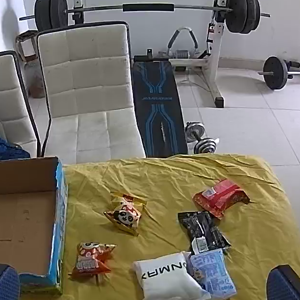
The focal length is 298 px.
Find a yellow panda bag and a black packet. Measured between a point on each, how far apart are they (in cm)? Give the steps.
Yellow panda bag: pixel (126, 216), depth ≈ 60.1 cm
Black packet: pixel (203, 233), depth ≈ 59.3 cm
Difference across the image ≈ 16.1 cm
Depth difference = 60.1 - 59.3 = 0.8 cm
Total distance = √(difference across the image² + depth difference²) = √(16.1² + 0.8²) = 16.1 cm
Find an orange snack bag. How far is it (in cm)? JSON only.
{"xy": [92, 260], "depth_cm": 53.0}
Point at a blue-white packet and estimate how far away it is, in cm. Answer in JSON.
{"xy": [212, 271], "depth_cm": 51.3}
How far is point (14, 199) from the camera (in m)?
0.652
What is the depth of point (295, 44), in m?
2.268
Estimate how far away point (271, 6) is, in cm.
198.2
